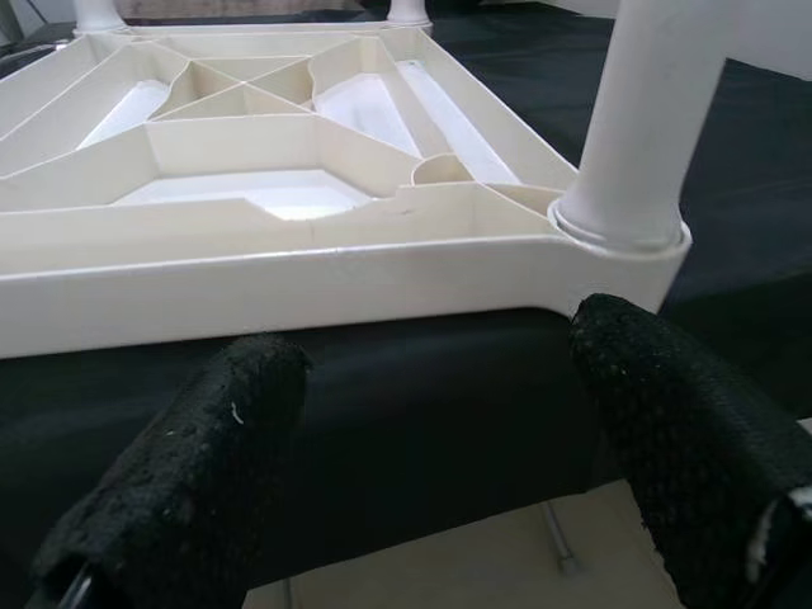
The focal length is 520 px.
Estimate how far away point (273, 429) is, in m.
0.081
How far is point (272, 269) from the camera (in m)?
0.166
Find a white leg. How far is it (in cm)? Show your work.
Pixel: (669, 45)
Endpoints: (597, 104), (699, 131)
Size in the image = sqrt((699 - 597)^2 + (131 - 104)^2) = 106 px
True size: about 3.2 cm
Depth = focal length * true size / size in the image = 520 * 3.2 / 106 = 15.7 cm
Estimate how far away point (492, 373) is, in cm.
19.6
